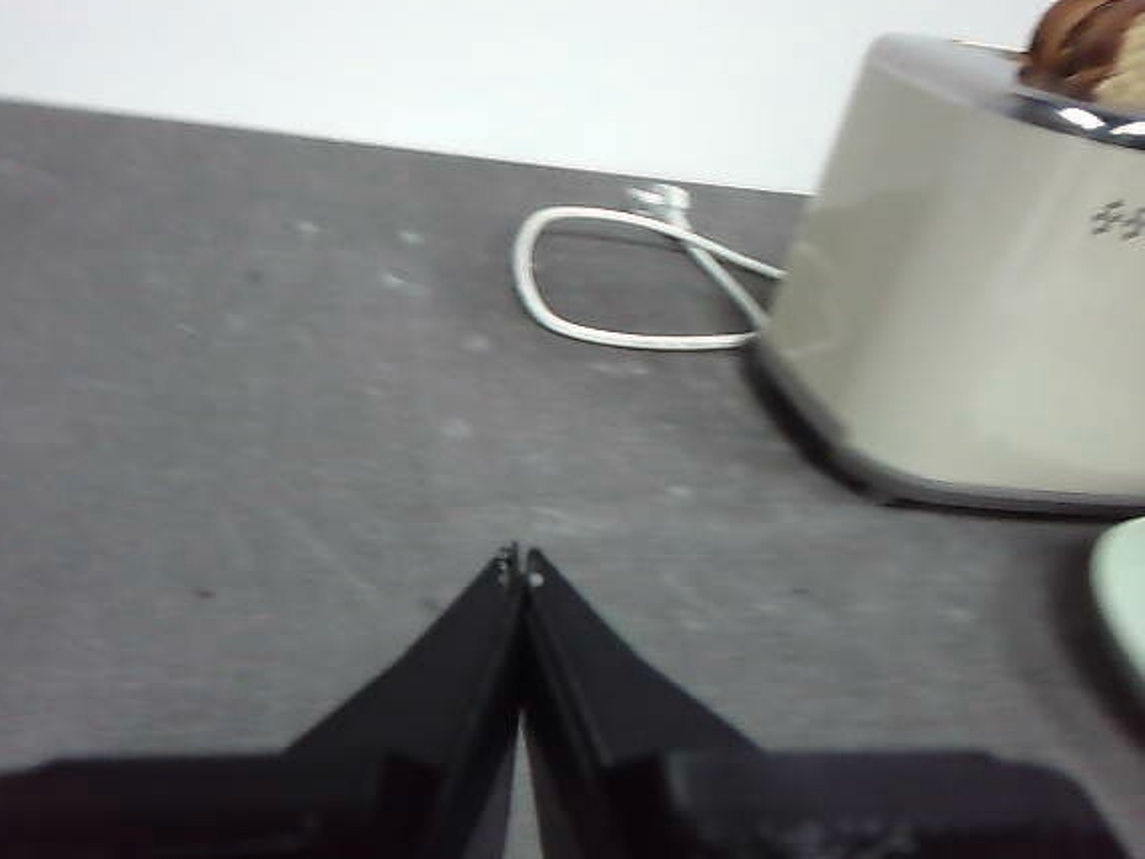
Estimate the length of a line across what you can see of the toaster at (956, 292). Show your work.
Real size ≈ 20.3 cm
Edge pixels: (942, 504), (973, 45)
Size in pixels = sqrt((973 - 942)^2 + (504 - 45)^2) = 460 px
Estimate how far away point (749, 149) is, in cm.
82.1
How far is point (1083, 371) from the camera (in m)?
0.372
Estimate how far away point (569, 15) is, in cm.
72.5
